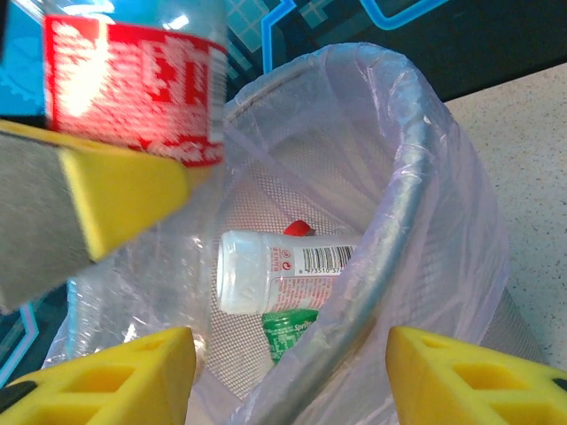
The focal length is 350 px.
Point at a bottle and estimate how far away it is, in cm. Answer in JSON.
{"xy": [268, 272], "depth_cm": 22.0}
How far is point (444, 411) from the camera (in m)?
0.062
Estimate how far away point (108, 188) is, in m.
0.106
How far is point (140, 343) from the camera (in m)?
0.080
